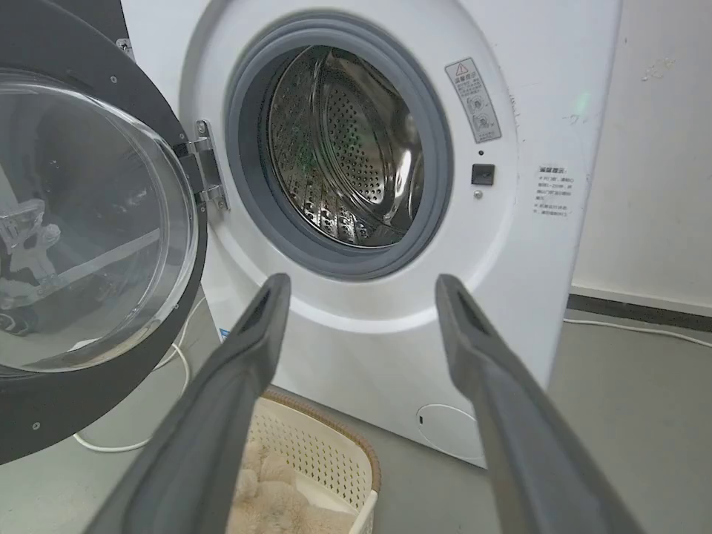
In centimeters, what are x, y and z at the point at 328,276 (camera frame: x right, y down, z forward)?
(-4.1, 1.3, 55.8)

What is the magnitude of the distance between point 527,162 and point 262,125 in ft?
1.283

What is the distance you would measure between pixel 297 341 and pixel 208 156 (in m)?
0.335

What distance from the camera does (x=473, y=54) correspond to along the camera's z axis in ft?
1.088

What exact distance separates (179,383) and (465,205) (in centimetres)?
73.9

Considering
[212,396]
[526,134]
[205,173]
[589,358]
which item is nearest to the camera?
[212,396]

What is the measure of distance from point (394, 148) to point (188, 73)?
16.86 inches

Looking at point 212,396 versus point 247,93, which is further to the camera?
point 247,93

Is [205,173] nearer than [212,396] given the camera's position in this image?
No

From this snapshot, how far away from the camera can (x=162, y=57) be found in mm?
496

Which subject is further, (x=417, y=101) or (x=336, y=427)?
(x=336, y=427)

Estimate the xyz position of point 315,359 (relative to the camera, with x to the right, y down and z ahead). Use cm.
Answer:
(-7.0, 16.0, 63.4)

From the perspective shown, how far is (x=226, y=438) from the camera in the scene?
2.66 inches

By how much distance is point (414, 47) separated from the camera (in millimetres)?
354

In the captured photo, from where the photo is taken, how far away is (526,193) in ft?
1.140

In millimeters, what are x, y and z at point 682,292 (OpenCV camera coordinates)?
(713, 56, 775)

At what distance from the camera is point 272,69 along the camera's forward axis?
0.469 meters

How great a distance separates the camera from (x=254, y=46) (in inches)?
17.32

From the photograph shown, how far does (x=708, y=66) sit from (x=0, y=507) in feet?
4.771

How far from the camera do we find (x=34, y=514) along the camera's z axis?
0.577 m

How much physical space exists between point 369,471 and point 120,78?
573mm

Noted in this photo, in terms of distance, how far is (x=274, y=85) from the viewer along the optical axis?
1.697 ft

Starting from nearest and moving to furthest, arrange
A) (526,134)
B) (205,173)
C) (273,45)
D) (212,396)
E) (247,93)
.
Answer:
1. (212,396)
2. (526,134)
3. (273,45)
4. (247,93)
5. (205,173)
